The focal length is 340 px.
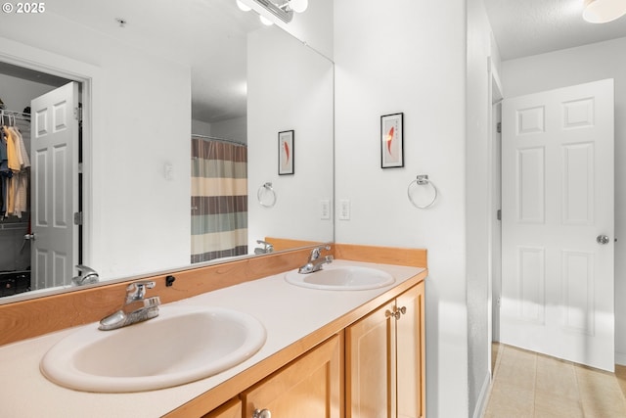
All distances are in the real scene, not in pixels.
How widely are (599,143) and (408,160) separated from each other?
5.44 feet

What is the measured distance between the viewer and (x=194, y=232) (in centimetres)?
126

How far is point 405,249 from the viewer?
1.72 m

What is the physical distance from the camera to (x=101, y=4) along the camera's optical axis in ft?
3.28

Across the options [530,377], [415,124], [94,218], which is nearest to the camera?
[94,218]

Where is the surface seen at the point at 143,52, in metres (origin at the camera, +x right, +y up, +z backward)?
(-0.55, 0.51, -1.11)

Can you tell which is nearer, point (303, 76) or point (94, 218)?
point (94, 218)

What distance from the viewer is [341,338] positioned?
100cm

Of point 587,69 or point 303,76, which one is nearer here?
point 303,76

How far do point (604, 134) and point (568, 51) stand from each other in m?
0.78

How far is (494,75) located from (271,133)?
1.67 meters

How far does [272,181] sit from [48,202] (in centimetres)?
95

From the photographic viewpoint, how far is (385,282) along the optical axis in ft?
4.44

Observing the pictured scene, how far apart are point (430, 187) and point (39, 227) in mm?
1503

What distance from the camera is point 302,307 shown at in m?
1.06

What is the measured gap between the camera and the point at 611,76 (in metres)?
2.54

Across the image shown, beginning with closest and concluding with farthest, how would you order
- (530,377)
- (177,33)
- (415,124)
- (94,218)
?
(94,218) < (177,33) < (415,124) < (530,377)

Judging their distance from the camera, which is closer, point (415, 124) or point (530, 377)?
point (415, 124)

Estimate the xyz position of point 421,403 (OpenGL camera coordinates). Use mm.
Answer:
(494, -890, -1567)

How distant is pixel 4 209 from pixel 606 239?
3.16 meters

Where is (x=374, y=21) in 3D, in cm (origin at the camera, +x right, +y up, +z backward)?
(33, 100, -183)

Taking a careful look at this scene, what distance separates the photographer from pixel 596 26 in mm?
2332

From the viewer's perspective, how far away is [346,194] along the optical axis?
196 cm
